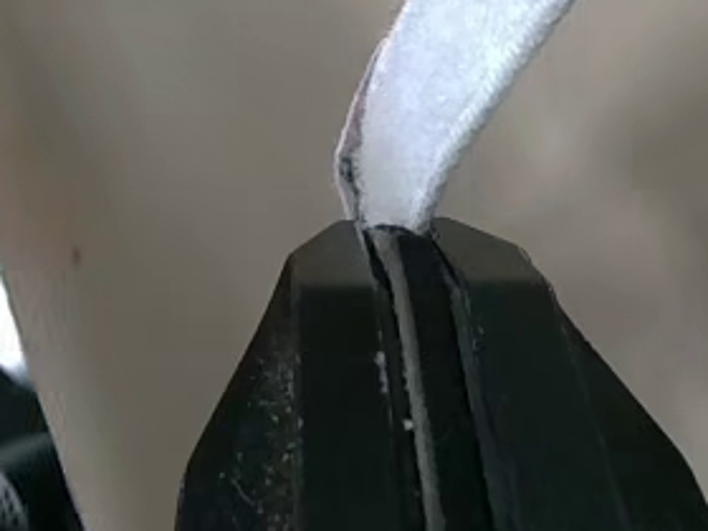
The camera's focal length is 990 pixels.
How far does the spot at pixel (x=274, y=388) lie from the point of view of this shot? Roughly is fine. Maybe 68 mm.
In this photo, does the spot at pixel (x=304, y=474) lie less than 100 mm from the point the shot was taken from? Return a boolean. true
Let me know the depth of the spot at pixel (x=125, y=104). Roughly is fine. 176 mm or so.
How far from the camera would you say the spot at pixel (x=183, y=175) is? Roughly is fine. I'd say 166 mm.
From the camera, how far is the spot at pixel (x=137, y=261)? Roughly is fine. I'd say 170 mm.
What's the depth of the spot at pixel (x=403, y=385) in this frame? Roughly is fine. Its depth is about 68 mm.
